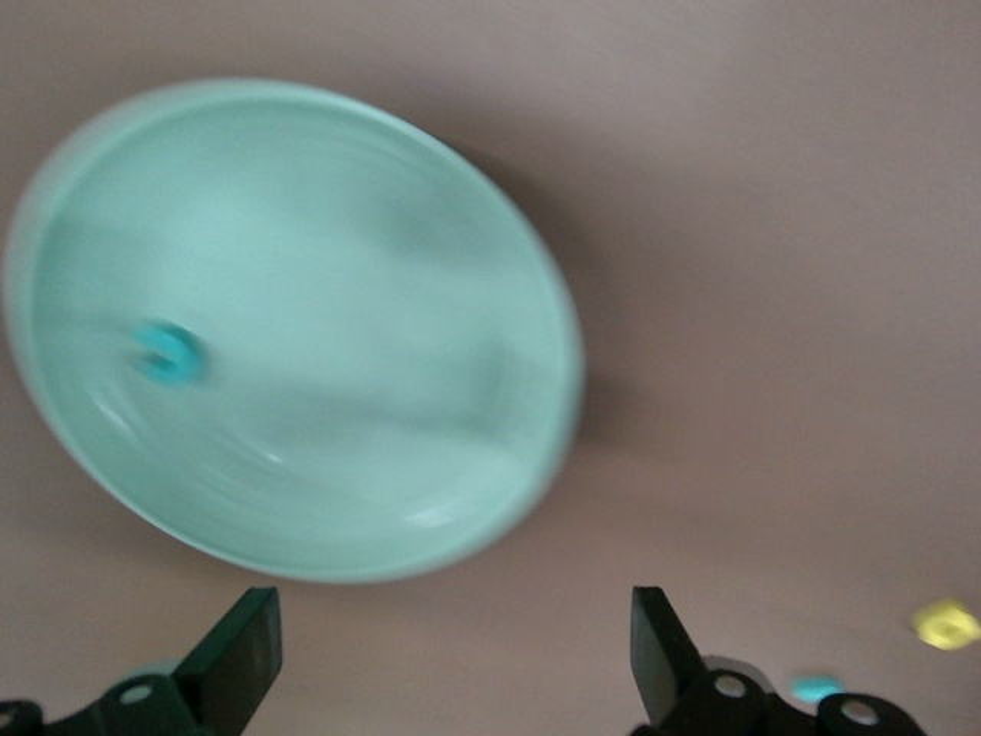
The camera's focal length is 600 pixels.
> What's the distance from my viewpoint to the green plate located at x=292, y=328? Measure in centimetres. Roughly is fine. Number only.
23
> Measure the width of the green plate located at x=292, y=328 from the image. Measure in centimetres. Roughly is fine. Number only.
22
